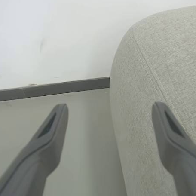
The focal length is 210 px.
Give the 3D distance separating point x=115, y=161 and point x=95, y=174. [millimetres]

66

depth from camera for point x=88, y=58
[millimetres]

701

From this vantage point, how far off is point x=115, y=161? [millimetres]

563

